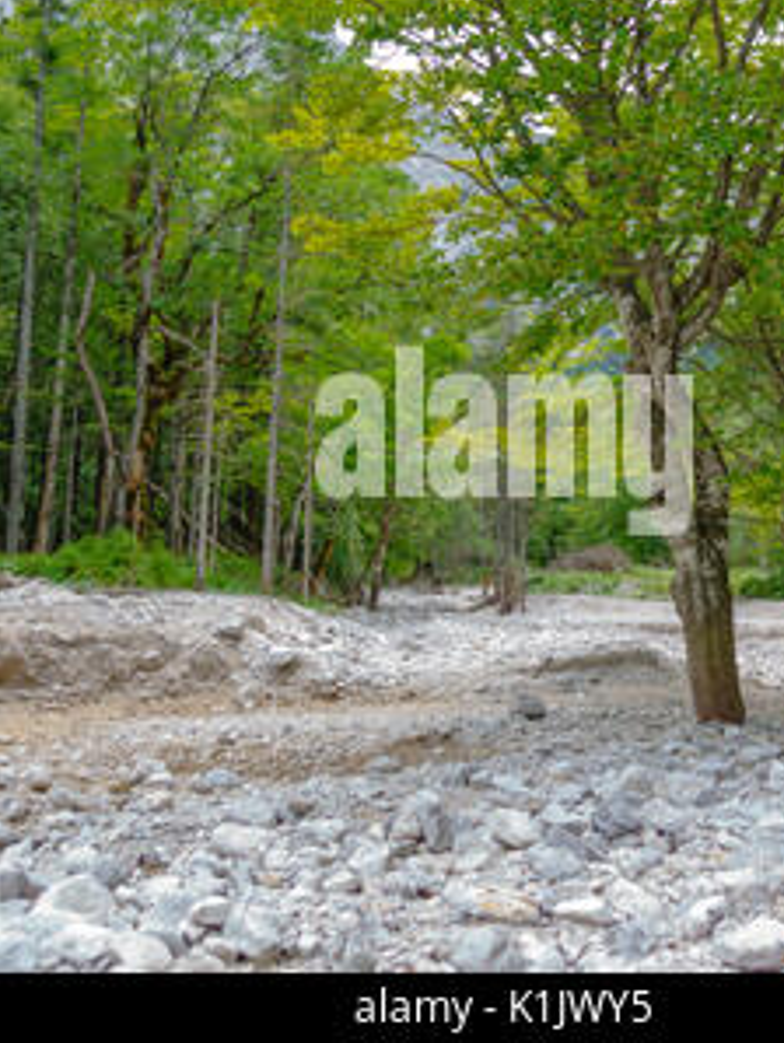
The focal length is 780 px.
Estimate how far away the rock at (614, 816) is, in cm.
300.1
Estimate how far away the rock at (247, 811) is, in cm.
343.4
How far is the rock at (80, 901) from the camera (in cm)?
242.2
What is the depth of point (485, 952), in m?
2.06
